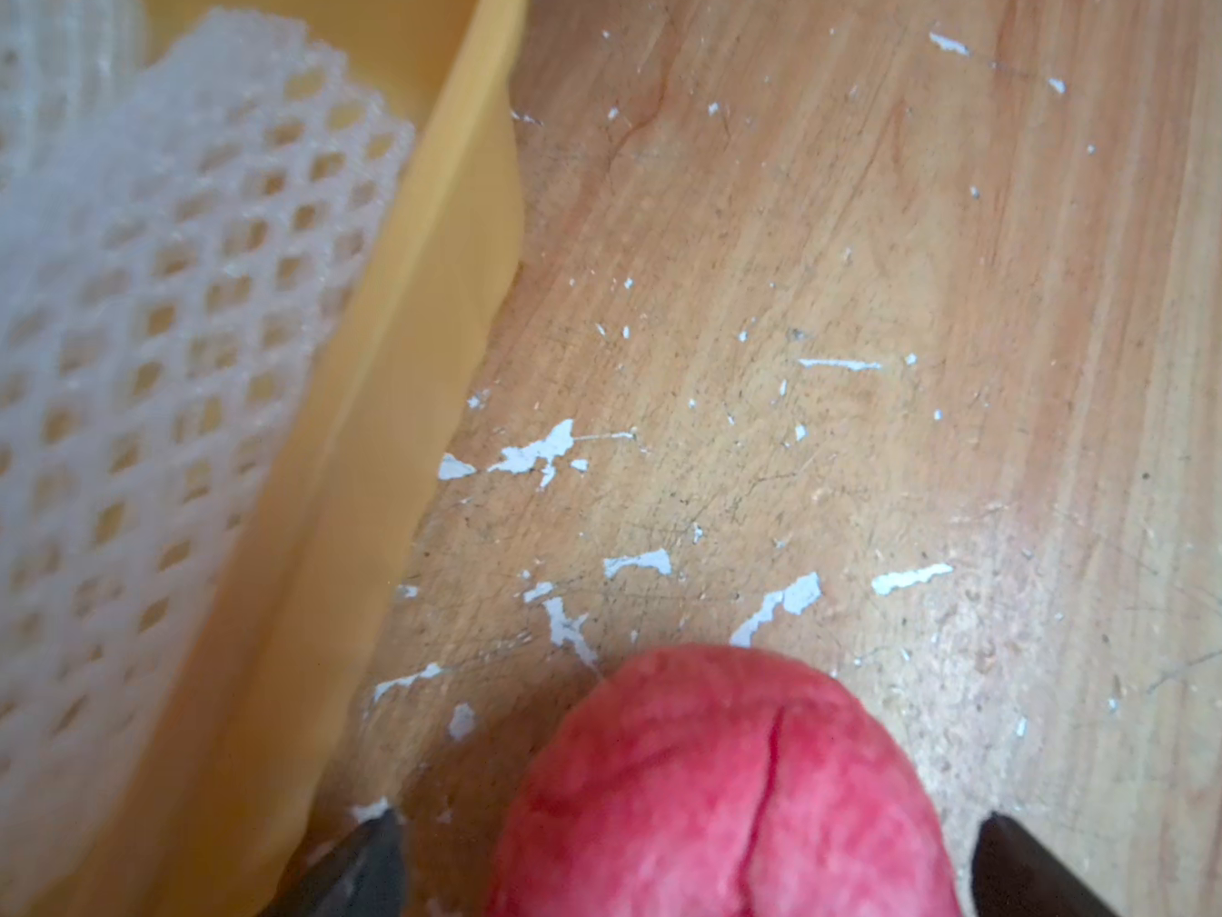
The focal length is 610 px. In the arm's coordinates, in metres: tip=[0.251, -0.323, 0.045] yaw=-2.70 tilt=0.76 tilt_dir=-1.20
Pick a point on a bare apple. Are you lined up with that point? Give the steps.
Bare apple: pixel (723, 852)
Spot straight below the gripper: (688, 846)
Offset right in the image: about 0.001 m
Offset up in the image: about 0.006 m
Image right, in the arm's axes = (cos(yaw), sin(yaw)) = (cos(-2.70), sin(-2.70)) = (-0.904, -0.427)
Image up, in the arm's axes = (-sin(yaw), cos(yaw)) = (0.427, -0.904)
Move = offset right * image right + offset up * image up = 0.001 * (-0.904, -0.427) + 0.006 * (0.427, -0.904) = (0.002, -0.006) m
Goal = tip + move = (0.251, -0.323) + (0.002, -0.006) = (0.253, -0.329) m
Length of the move = sqrt(0.002^2 + (-0.006)^2) = 0.006 m
Lined up (within 0.02 m)? 0.006 < 0.02, so yes
